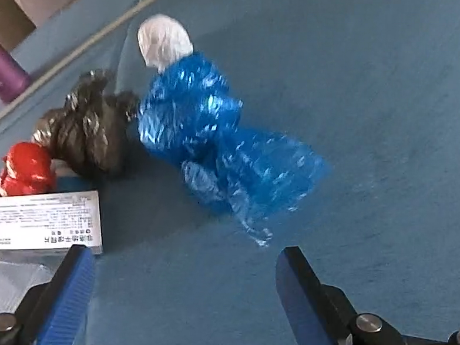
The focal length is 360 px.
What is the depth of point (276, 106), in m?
0.250
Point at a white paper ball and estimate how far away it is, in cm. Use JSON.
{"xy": [164, 41], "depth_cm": 30.9}
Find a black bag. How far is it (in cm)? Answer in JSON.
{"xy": [88, 129], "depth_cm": 25.9}
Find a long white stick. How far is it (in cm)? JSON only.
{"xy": [104, 32], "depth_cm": 48.1}
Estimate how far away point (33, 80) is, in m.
0.512
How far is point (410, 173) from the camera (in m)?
0.172
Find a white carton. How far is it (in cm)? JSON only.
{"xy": [29, 229], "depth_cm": 22.6}
